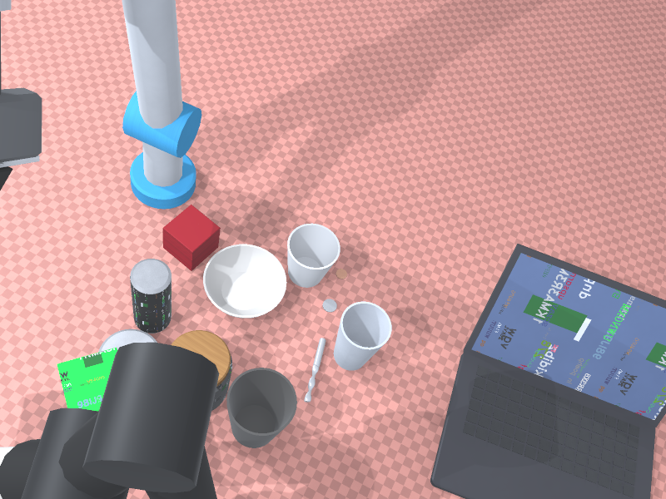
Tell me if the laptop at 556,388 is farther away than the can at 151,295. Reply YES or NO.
YES.
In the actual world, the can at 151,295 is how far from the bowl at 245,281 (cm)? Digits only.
20.0
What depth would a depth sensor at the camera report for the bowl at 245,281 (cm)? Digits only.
113.3
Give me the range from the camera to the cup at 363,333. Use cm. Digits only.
109.3
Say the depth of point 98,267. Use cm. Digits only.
110.3
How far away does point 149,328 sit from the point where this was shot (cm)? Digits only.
104.6
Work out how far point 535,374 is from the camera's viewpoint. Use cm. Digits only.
112.9
